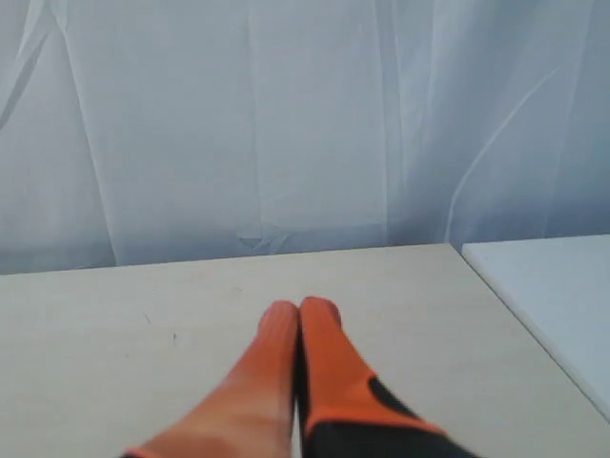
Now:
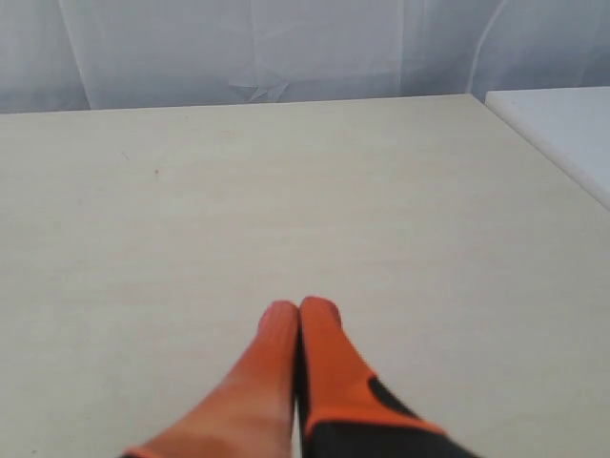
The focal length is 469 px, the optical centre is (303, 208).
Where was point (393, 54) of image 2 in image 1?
[379, 209]
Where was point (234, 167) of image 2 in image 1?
[243, 330]
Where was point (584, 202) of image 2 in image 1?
[545, 367]
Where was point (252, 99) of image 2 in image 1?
[257, 248]
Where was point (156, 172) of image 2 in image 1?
[175, 337]
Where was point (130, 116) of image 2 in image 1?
[151, 274]
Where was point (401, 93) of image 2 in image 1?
[388, 239]
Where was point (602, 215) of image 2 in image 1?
[560, 380]
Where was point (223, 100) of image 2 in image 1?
[232, 249]
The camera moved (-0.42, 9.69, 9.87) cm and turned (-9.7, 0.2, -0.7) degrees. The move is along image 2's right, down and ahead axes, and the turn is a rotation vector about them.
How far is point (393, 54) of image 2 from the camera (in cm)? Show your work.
Same point in image 1: (379, 209)
Lens distortion: small
Corrected for the turn = (379, 209) rotated by (9.7, -0.2, 0.7) degrees = (379, 130)
Parallax in y = 130 − 54 = 76 px
Pixels from centre = 130 − 208 = -78 px
Depth = (focal length × move down − pixels from centre × move ahead) / parallax = (469 × 9.69 − (-78) × 9.87) / 76 = (4544.61 − (-769.86)) / 76 = 5314.47 / 76 = 69.9 cm
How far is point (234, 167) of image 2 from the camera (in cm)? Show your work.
Same point in image 1: (243, 330)
Lens distortion: small
Corrected for the turn = (243, 330) rotated by (9.7, -0.2, 0.7) degrees = (242, 247)
Parallax in y = 247 − 167 = 80 px
Pixels from centre = 247 − 208 = 39 px
Depth = (focal length × move down − pixels from centre × move ahead) / parallax = (469 × 9.69 − 39 × 9.87) / 80 = (4544.61 − 384.93) / 80 = 4159.68 / 80 = 52.0 cm
